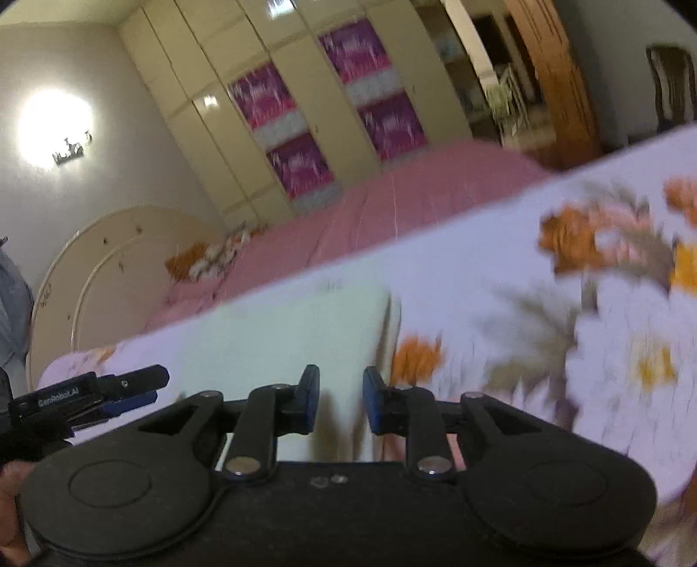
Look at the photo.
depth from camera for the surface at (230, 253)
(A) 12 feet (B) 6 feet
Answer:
B
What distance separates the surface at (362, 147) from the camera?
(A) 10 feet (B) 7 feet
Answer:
B
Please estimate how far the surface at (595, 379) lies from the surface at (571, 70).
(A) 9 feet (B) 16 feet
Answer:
A
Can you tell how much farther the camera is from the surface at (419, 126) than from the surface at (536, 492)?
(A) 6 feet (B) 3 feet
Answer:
A
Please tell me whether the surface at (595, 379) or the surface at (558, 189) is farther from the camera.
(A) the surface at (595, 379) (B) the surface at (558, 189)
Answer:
B
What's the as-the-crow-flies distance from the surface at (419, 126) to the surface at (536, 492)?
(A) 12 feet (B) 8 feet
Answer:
B
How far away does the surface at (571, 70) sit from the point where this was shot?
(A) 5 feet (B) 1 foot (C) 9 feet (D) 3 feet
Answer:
A
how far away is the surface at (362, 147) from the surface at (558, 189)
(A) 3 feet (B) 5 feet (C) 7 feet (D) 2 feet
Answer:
C
